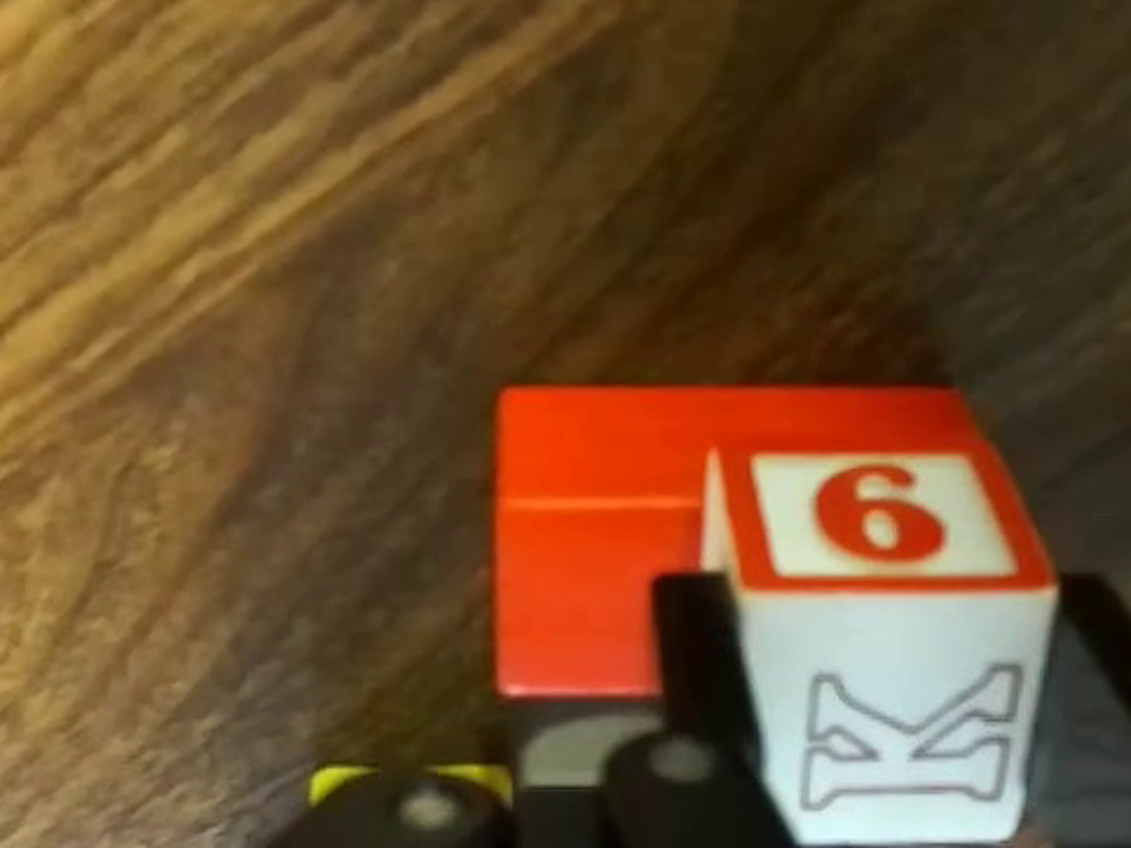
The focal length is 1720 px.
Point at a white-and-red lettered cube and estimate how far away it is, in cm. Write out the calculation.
Pixel: (879, 551)
Endpoints: (876, 451), (888, 842)
Apparent size = √((888 - 876)² + (842 - 451)²) = 391 px
Physical size ≈ 3.9 cm
Depth = focal length · physical size / apparent size = 1720 · 3.9 / 391 = 17.2 cm
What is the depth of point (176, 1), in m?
0.19
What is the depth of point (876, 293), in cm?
21.5
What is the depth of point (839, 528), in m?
0.17
